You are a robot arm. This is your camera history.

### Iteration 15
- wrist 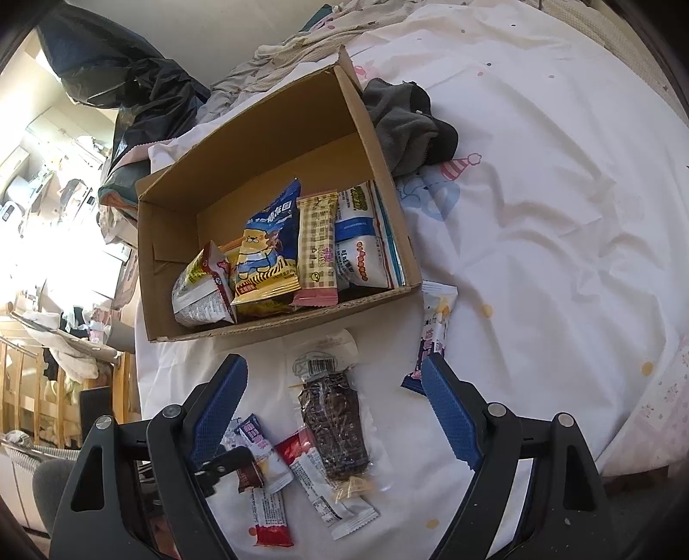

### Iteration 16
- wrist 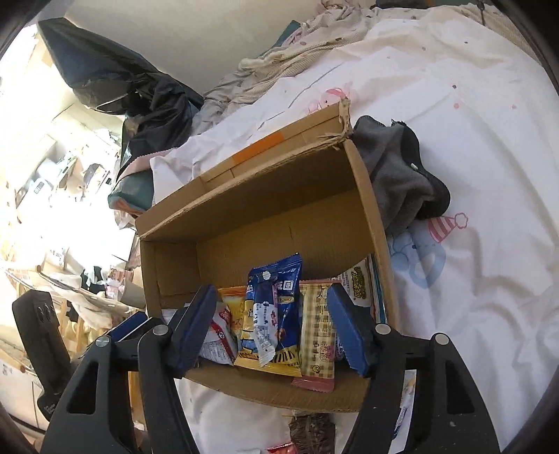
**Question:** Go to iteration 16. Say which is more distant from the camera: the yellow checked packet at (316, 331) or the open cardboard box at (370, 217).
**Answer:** The yellow checked packet.

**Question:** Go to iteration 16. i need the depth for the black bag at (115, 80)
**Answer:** About 60.8 centimeters.


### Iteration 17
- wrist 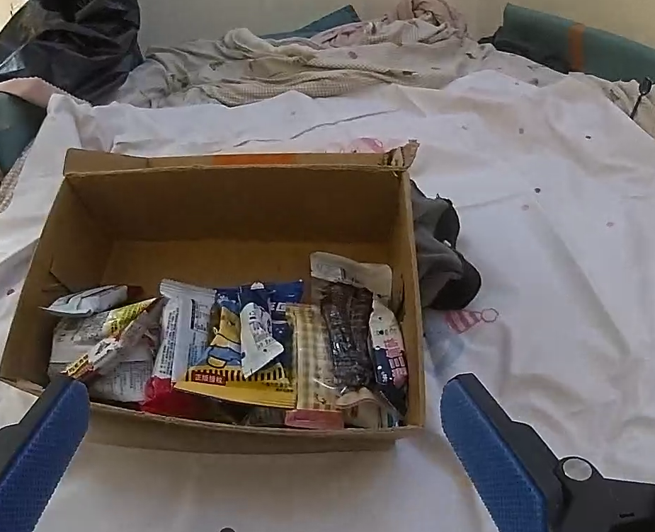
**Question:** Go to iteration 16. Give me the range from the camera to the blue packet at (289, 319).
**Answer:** About 17.3 centimeters.

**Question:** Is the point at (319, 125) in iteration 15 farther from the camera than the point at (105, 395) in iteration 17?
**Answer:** No.

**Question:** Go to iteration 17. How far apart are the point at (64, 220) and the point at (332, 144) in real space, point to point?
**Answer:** About 44.7 centimeters.

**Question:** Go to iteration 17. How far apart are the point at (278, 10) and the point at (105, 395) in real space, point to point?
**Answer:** About 168.8 centimeters.

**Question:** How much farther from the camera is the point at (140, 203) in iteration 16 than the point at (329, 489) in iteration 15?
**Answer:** 37.4 centimeters.

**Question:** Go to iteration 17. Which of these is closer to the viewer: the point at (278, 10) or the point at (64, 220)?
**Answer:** The point at (64, 220).

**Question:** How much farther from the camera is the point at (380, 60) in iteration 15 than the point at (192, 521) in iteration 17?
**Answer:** 11.3 centimeters.

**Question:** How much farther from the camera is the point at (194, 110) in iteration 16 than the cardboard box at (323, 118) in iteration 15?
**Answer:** 82.1 centimeters.

